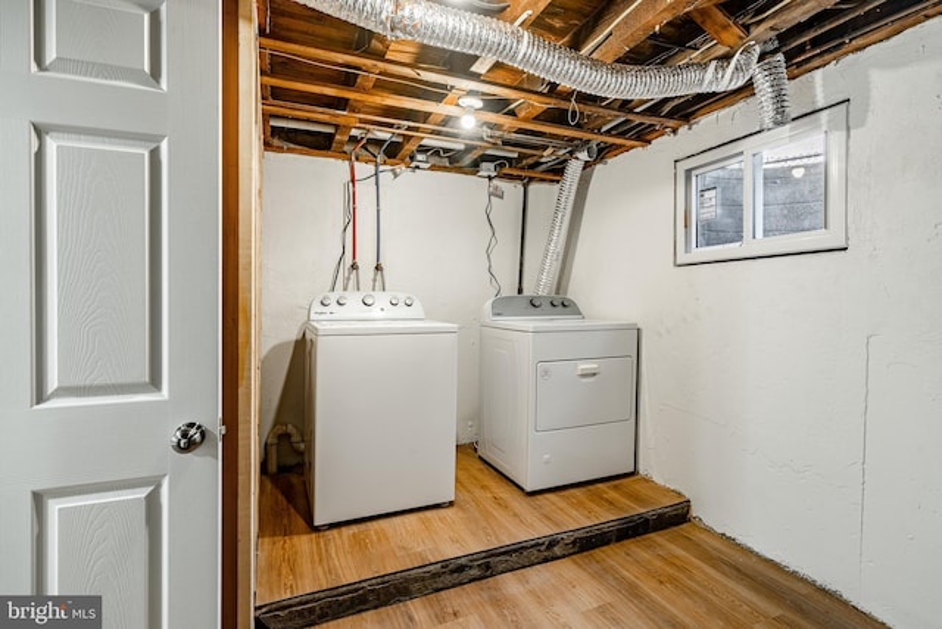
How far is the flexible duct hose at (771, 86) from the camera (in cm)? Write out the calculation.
Endpoints: (766, 56), (777, 127)
Actual span ≈ 27.3 cm
Apparent span = √((777 − 766)² + (127 − 56)²) = 72 px
Focal length ≈ 450 px
Depth = focal length × actual span / apparent span = 450 × 27.3 / 72 = 170.6 cm
